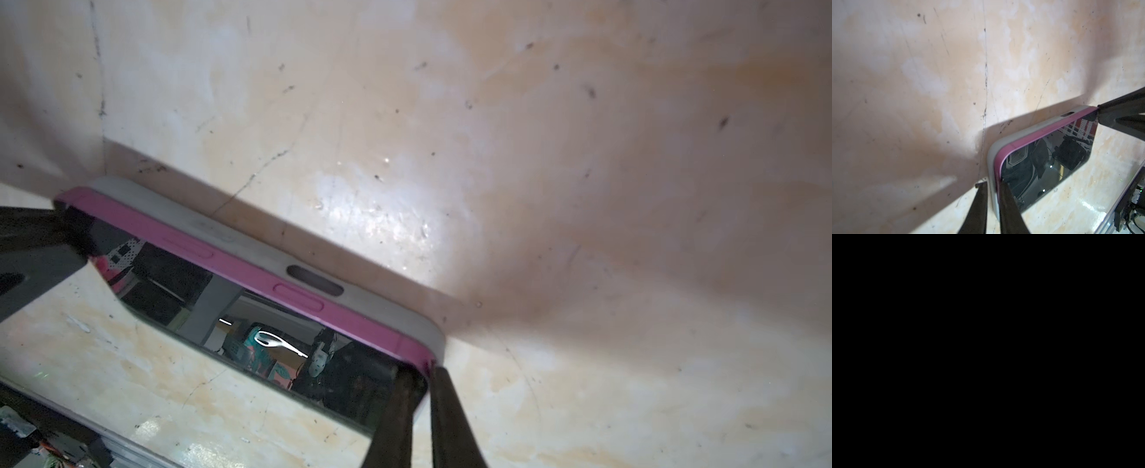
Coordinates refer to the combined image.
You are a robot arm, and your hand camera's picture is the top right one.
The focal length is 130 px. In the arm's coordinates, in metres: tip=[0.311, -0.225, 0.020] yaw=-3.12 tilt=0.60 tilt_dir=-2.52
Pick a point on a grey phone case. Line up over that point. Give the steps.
Grey phone case: at (992, 162)
Spot straight below the gripper: (989, 188)
Gap right in the image ≈ 0.002 m
Gap up in the image ≈ 0.019 m
Image right, in the arm's axes = (cos(yaw), sin(yaw)) = (cos(-3.12), sin(-3.12)) = (-1.000, -0.022)
Image up, in the arm's axes = (-sin(yaw), cos(yaw)) = (0.022, -1.000)
Move = gap right × image right + gap up × image up = 0.002 × (-1.000, -0.022) + 0.019 × (0.022, -1.000) = (-0.002, -0.019) m
Goal = tip + move = (0.311, -0.225) + (-0.002, -0.019) = (0.309, -0.244) m
Length of the move = √((-0.002)² + (-0.019)²) = 0.019 m
Already lined up (within 0.02 m)? 0.019 < 0.02, so yes
